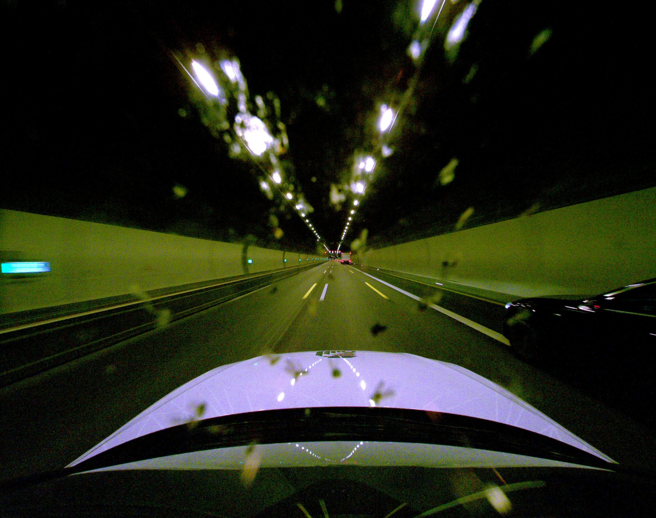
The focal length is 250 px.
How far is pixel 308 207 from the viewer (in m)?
30.5

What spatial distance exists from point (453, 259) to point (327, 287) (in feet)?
26.2

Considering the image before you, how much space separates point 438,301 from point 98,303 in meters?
11.9

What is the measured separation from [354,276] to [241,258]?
39.5ft

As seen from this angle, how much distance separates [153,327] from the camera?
18.4 feet

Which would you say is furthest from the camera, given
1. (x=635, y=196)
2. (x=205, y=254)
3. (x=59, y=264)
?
(x=205, y=254)

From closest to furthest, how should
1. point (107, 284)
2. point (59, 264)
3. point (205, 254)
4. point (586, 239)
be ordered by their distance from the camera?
1. point (586, 239)
2. point (59, 264)
3. point (107, 284)
4. point (205, 254)

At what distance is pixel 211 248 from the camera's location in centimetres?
1895

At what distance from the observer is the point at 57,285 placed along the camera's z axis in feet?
27.5

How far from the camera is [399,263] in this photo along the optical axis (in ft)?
90.3

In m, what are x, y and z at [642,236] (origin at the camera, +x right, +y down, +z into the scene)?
(7.28, -0.50, 5.76)

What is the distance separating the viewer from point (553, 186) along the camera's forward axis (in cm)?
749

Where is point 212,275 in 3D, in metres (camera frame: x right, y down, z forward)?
(-9.19, 1.39, 18.84)

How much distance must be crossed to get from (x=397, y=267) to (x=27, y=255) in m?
26.3

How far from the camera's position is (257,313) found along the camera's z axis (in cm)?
696

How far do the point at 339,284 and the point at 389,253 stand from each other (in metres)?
19.8

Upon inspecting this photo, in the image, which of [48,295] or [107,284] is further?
[107,284]

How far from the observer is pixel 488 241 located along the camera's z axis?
1150 cm

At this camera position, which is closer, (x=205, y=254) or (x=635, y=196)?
(x=635, y=196)

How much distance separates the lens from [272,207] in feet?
80.5

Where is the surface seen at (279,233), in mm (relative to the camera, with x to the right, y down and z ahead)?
(-7609, -3447, 35207)

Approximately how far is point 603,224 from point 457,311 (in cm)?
445

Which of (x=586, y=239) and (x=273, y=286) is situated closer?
(x=586, y=239)
